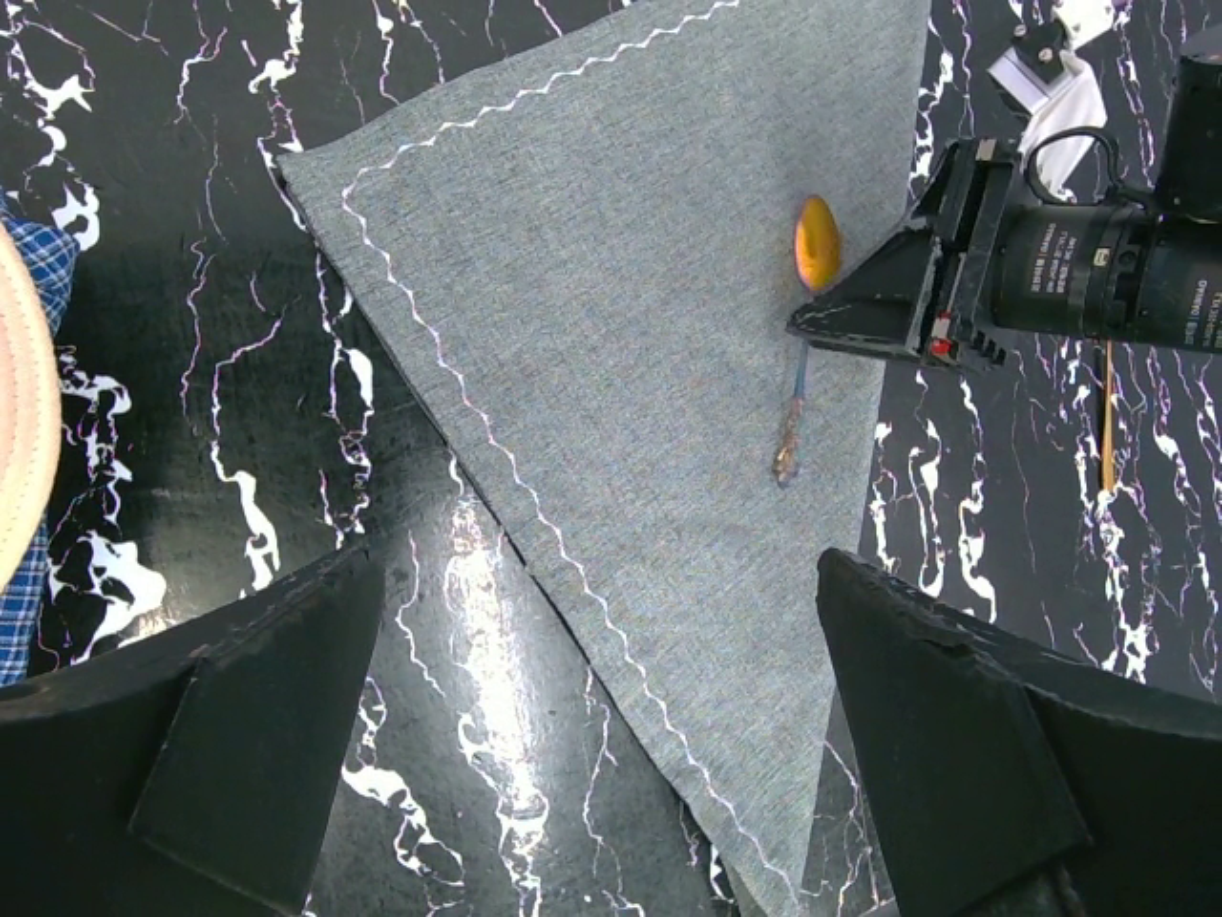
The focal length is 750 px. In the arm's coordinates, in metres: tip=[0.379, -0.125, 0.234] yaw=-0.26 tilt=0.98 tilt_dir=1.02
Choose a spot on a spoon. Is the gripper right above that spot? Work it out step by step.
Spoon: pixel (818, 243)
Where the gripper would land: (423, 528)
Offset right in the image ~ 0.218 m
Offset up in the image ~ 0.167 m
Image right, in the arm's axes = (cos(yaw), sin(yaw)) = (cos(-0.26), sin(-0.26)) = (0.966, -0.257)
Image up, in the arm's axes = (-sin(yaw), cos(yaw)) = (0.257, 0.966)
Move = offset right * image right + offset up * image up = 0.218 * (0.966, -0.257) + 0.167 * (0.257, 0.966) = (0.254, 0.105) m
Target = tip + move = (0.379, -0.125) + (0.254, 0.105) = (0.633, -0.020) m
Length of the move = sqrt(0.254**2 + 0.105**2) = 0.275 m
Lined up (within 0.02 m)? 0.275 >= 0.02, so no
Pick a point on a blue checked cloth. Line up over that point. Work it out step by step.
Blue checked cloth: pixel (35, 264)
Where the gripper would land: (423, 528)
Offset right in the image ~ -0.131 m
Offset up in the image ~ 0.080 m
Image right, in the arm's axes = (cos(yaw), sin(yaw)) = (cos(-0.26), sin(-0.26)) = (0.966, -0.257)
Image up, in the arm's axes = (-sin(yaw), cos(yaw)) = (0.257, 0.966)
Move = offset right * image right + offset up * image up = -0.131 * (0.966, -0.257) + 0.080 * (0.257, 0.966) = (-0.106, 0.111) m
Target = tip + move = (0.379, -0.125) + (-0.106, 0.111) = (0.273, -0.014) m
Length of the move = sqrt((-0.106)**2 + 0.111**2) = 0.153 m
Lined up before moving (within 0.02 m)? 0.153 >= 0.02, so no
